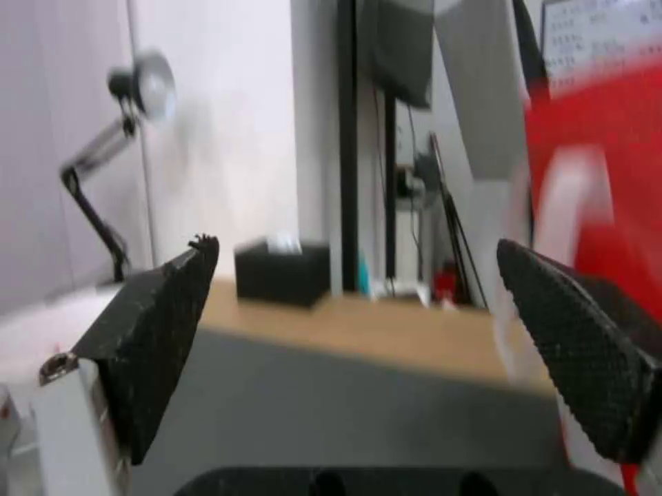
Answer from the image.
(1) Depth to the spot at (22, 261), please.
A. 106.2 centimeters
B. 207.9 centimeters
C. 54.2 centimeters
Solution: A
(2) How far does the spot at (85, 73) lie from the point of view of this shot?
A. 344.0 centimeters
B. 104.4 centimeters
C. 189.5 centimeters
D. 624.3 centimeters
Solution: B
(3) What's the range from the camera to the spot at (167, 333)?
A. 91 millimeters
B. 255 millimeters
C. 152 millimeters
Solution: A
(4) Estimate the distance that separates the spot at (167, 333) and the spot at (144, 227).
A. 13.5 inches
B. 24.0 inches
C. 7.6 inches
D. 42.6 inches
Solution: D
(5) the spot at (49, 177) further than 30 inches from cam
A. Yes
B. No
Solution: A
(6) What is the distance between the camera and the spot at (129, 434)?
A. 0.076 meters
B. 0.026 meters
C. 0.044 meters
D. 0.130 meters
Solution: A
